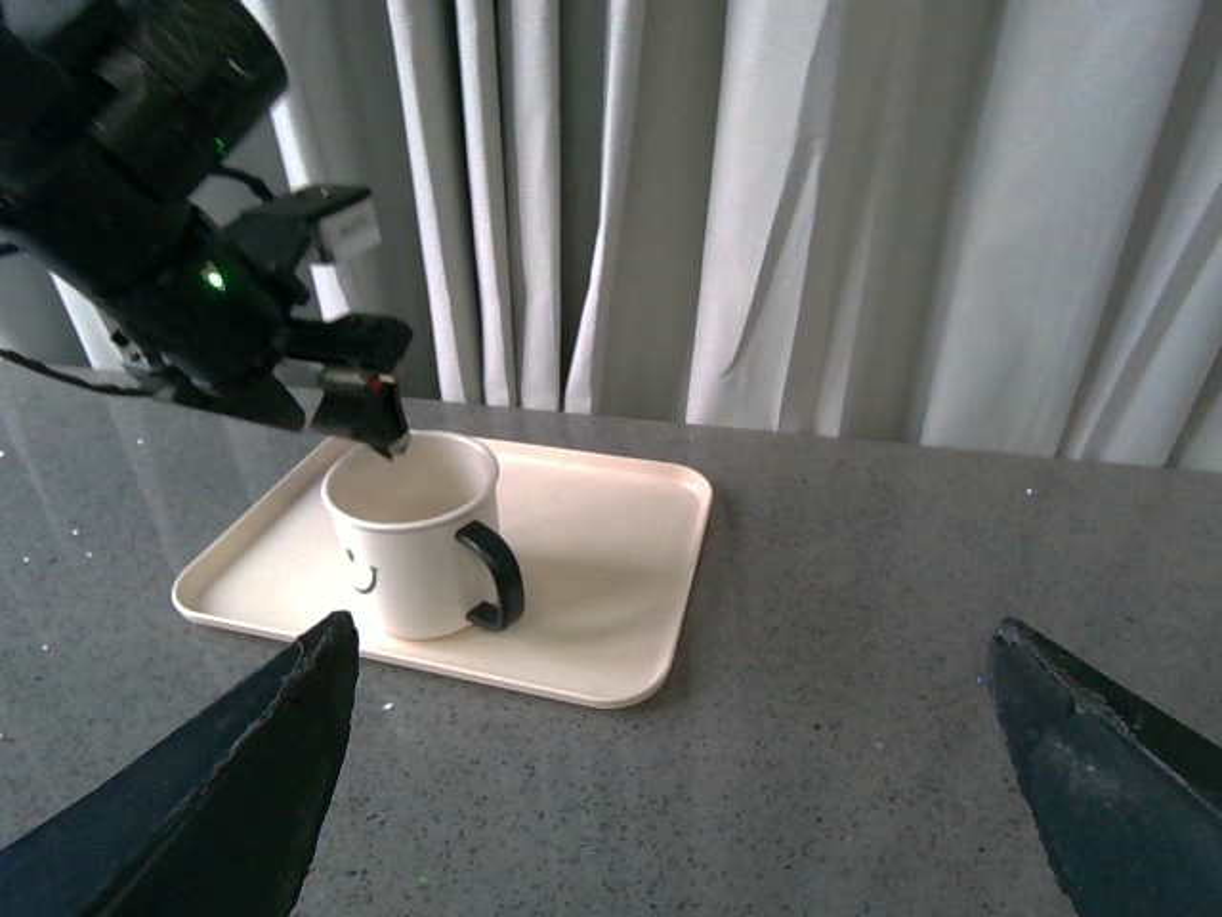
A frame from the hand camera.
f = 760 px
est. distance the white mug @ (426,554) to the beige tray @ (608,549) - 0.15m
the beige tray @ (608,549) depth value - 0.50m
